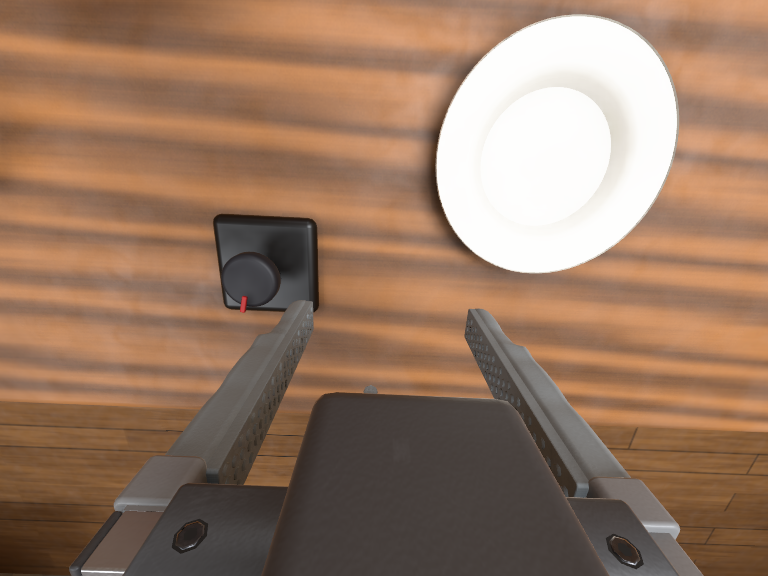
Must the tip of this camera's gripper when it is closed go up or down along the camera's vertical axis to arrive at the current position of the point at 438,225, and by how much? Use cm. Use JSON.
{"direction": "up", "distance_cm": 7.1}

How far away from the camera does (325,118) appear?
249mm

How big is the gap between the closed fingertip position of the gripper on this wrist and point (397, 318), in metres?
0.142

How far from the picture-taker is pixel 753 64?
236 millimetres

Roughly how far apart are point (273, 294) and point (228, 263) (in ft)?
0.132

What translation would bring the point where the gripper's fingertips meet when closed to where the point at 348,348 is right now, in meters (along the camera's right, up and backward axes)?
(-0.039, -0.045, -0.152)

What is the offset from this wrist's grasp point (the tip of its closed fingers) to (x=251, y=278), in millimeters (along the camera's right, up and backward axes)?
(-105, 24, -76)

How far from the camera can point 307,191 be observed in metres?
0.268

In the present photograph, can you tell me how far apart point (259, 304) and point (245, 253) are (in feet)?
0.136

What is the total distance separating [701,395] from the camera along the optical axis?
0.339 metres

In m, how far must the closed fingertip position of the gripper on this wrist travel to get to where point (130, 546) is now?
0.126

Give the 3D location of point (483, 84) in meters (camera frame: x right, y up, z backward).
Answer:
(0.071, 0.145, -0.225)

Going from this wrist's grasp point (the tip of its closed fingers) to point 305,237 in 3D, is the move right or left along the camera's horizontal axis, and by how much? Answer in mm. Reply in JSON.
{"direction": "left", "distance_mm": 71}

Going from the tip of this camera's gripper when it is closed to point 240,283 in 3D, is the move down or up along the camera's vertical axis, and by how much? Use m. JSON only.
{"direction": "up", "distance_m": 0.020}

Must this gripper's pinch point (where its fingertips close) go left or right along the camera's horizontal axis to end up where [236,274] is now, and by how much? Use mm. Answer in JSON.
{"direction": "left", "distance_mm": 116}

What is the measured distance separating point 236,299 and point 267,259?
0.041m

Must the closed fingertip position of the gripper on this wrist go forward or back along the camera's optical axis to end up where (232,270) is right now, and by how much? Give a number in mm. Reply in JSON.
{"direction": "forward", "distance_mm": 74}

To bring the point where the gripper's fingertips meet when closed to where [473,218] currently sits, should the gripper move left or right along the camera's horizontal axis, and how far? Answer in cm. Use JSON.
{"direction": "right", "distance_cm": 7.0}

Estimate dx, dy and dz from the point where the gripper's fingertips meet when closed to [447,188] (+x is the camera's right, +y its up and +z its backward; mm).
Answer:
(47, 95, -81)

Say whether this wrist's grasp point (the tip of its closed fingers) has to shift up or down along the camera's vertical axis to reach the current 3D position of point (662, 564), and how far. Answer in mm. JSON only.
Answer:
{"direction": "down", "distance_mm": 25}
